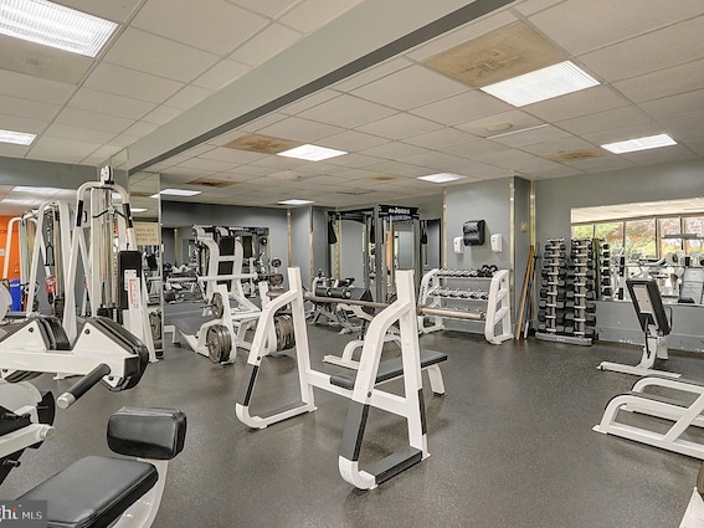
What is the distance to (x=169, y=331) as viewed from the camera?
746cm

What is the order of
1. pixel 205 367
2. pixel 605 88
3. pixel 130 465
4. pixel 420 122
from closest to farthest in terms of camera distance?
pixel 130 465
pixel 605 88
pixel 420 122
pixel 205 367

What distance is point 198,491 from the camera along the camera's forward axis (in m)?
2.45

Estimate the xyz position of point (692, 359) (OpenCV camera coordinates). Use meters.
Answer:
(4.06, 1.14, 5.08)

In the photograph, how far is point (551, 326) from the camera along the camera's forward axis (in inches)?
255

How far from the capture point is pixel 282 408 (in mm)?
3574

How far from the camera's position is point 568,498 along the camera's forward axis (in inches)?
90.3

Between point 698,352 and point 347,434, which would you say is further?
point 698,352

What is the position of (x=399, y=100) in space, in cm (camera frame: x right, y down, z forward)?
(38, -130, 341)

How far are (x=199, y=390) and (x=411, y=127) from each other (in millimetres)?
3315

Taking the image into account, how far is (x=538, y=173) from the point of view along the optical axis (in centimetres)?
652

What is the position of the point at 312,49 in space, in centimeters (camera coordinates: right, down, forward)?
(-27, -147, 296)

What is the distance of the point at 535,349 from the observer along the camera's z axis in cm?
582

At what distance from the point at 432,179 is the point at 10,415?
6.09m

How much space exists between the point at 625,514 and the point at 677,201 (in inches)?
228

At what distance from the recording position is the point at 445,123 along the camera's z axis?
4061mm

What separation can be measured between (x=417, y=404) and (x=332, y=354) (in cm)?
311

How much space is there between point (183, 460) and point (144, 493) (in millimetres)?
1395

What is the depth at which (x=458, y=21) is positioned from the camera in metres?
2.27

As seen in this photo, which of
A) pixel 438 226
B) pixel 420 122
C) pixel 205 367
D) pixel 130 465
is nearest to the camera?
pixel 130 465

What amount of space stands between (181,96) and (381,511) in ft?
11.9

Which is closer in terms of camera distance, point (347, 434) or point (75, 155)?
point (347, 434)

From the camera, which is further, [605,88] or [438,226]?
[438,226]
